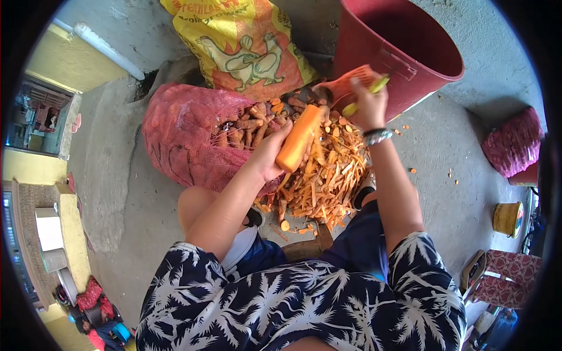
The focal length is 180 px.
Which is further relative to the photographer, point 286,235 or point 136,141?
point 136,141

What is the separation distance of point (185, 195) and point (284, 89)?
601mm

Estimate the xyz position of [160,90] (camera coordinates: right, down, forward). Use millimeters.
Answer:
(-584, -438, 669)

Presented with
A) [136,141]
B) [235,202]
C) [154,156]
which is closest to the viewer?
[235,202]

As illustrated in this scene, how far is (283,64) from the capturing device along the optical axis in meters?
0.615

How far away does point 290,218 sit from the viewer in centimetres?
79.3

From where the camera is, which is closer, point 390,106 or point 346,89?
point 346,89

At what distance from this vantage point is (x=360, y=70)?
0.894 ft

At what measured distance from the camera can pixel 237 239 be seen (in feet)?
1.213

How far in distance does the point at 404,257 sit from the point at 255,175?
0.279 m

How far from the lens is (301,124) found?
0.985ft

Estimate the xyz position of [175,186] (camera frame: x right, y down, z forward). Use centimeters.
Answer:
(-58.2, 4.9, 89.7)

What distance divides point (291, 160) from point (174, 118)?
0.570m

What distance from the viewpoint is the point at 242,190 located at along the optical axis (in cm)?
30.1

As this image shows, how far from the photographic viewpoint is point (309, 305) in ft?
0.595

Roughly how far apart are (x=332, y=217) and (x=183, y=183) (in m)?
0.655

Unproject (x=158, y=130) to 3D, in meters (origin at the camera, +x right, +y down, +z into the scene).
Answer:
(-0.481, -0.192, 0.587)

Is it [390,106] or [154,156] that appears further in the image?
[154,156]

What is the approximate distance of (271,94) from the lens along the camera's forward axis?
718 mm

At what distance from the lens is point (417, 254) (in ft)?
0.613

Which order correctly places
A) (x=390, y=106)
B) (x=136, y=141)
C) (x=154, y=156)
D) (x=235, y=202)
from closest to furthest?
(x=235, y=202)
(x=390, y=106)
(x=154, y=156)
(x=136, y=141)

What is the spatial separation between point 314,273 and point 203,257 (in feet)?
0.591

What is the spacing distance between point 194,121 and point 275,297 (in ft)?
2.104
